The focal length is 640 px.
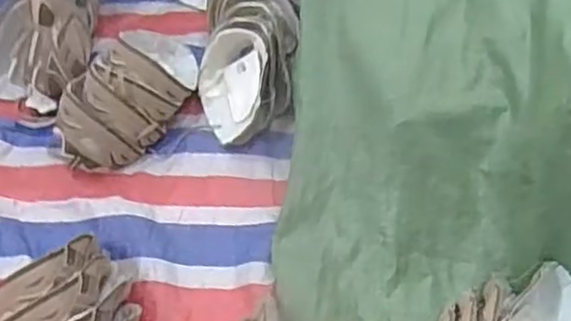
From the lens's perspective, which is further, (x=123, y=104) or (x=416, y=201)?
(x=123, y=104)

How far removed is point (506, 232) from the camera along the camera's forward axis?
91.2 cm

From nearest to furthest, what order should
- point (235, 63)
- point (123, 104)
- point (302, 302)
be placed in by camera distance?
point (302, 302) → point (123, 104) → point (235, 63)

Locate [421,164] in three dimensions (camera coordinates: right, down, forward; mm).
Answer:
(198, 7, 934)

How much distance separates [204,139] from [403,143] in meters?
0.408

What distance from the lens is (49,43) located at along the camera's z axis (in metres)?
1.198

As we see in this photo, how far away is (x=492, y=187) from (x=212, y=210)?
438 mm

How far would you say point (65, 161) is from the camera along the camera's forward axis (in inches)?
44.90

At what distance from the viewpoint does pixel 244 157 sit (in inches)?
45.23

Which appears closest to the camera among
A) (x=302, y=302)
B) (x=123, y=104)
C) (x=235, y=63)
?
(x=302, y=302)

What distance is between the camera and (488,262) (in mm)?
915

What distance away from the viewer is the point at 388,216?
0.943 meters

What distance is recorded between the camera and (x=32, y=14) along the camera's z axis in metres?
1.195

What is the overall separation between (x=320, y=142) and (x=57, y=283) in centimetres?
44.1

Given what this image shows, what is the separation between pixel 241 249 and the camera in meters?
1.012

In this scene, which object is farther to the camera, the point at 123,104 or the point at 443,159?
the point at 123,104

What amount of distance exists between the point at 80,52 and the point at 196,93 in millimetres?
233

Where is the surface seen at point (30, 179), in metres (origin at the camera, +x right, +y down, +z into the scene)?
(-0.456, 0.035, 1.144)

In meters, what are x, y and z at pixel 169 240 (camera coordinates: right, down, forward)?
(-0.188, 0.130, 1.032)

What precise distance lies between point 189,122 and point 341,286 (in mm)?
462

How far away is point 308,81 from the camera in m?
1.018

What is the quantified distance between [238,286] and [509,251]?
0.400m

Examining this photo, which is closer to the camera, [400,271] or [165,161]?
[400,271]
